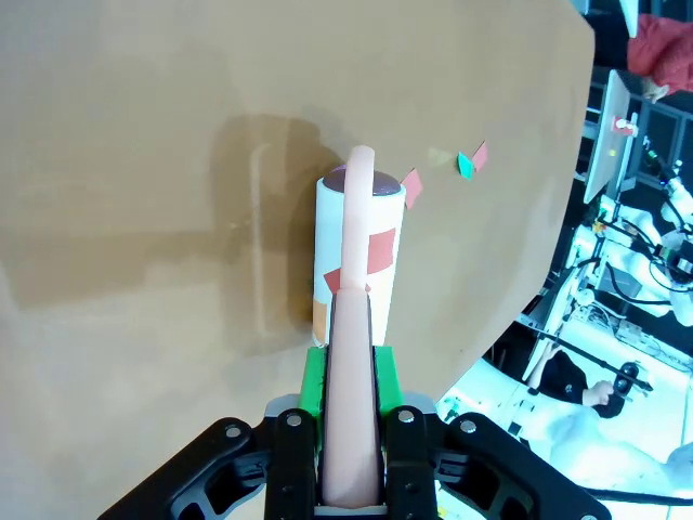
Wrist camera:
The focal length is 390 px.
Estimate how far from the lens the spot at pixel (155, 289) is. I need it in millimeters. 154 millimeters from the camera.
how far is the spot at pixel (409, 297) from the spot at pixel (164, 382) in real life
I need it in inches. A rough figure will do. About 8 inches.
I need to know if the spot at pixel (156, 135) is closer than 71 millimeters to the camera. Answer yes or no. No
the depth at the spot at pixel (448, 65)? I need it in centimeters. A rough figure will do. It's 25 centimeters away.
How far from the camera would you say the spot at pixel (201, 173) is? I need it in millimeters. Approximately 151 millimeters.
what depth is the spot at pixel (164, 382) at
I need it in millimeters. Roughly 174 millimeters.
